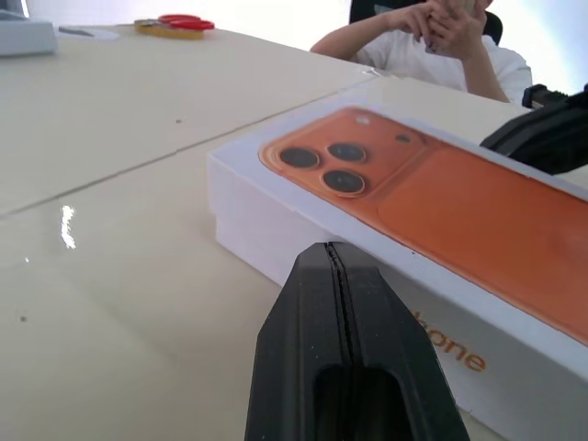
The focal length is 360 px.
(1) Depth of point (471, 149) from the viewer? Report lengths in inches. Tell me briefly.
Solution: The depth of point (471, 149) is 6.4 inches.
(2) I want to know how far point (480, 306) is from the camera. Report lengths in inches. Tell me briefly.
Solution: In this image, the depth of point (480, 306) is roughly 3.6 inches.
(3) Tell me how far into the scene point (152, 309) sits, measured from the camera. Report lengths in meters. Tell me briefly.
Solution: From the lens, point (152, 309) is about 0.126 meters away.
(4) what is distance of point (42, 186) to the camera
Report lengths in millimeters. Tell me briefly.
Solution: Point (42, 186) is at a depth of 180 millimeters.
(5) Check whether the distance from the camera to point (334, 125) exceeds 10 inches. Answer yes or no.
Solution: No
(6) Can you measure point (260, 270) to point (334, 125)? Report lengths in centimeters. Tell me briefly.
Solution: From point (260, 270) to point (334, 125) it is 7.2 centimeters.
